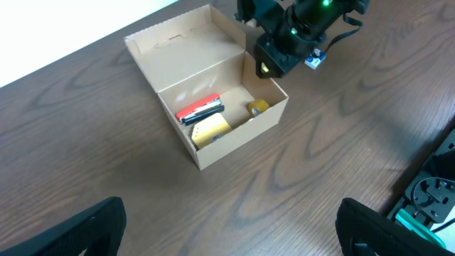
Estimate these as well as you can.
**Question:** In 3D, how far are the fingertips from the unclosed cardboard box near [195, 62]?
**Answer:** About 388 millimetres

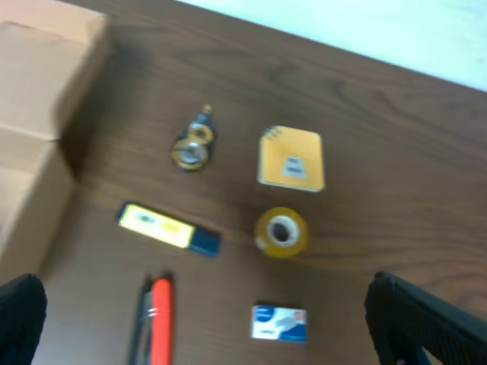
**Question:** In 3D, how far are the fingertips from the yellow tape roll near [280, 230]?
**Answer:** About 299 millimetres

